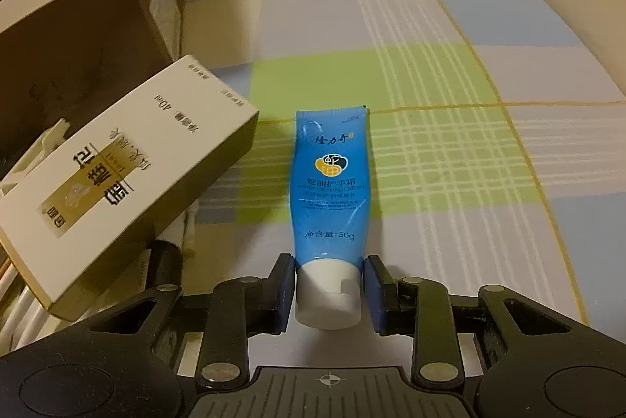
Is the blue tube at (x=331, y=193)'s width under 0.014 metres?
no
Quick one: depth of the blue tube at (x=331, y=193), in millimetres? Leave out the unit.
156
